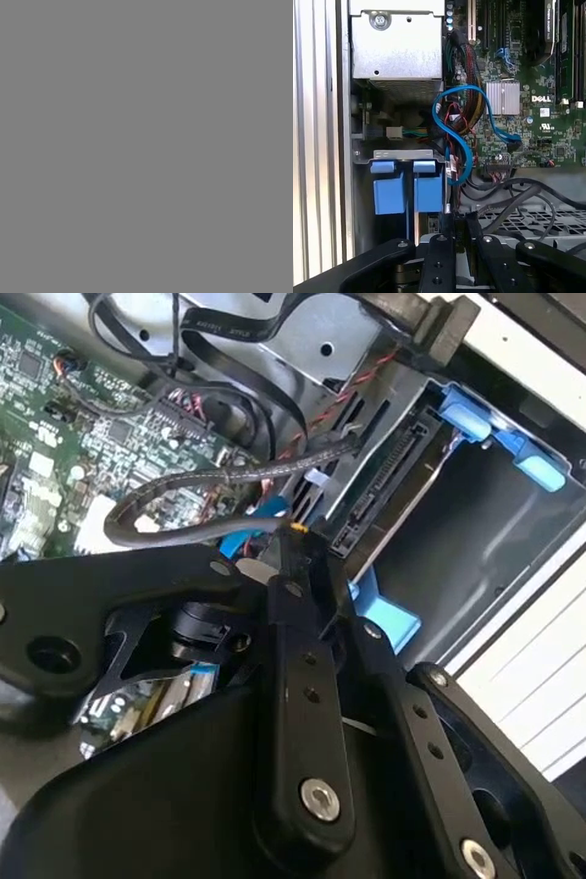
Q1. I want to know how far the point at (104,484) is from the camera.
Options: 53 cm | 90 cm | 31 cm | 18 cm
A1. 31 cm

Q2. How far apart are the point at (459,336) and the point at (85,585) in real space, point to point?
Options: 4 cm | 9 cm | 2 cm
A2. 9 cm

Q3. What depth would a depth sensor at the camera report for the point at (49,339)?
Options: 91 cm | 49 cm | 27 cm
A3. 27 cm

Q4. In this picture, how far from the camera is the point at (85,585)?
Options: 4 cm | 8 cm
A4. 8 cm

